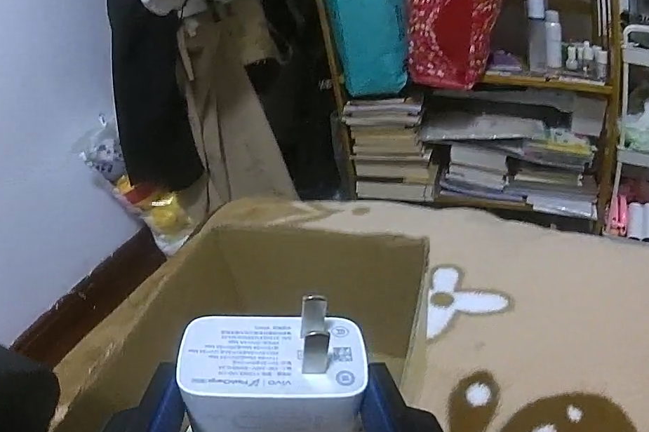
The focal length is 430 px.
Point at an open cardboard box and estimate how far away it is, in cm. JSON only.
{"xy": [322, 253], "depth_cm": 26.2}
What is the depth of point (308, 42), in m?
1.047
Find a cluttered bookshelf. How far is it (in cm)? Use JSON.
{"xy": [471, 76], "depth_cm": 76.9}
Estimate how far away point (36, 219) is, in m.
1.029
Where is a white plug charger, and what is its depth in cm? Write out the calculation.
Location: (273, 390)
Endpoints: (186, 412), (368, 382)
Size in the image = sqrt((368 - 186)^2 + (412 - 382)^2) = 184 px
Real size ≈ 4.8 cm
Distance from the camera = focal length * real size / size in the image = 430 * 4.8 / 184 = 11.2 cm
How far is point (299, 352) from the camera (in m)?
0.112
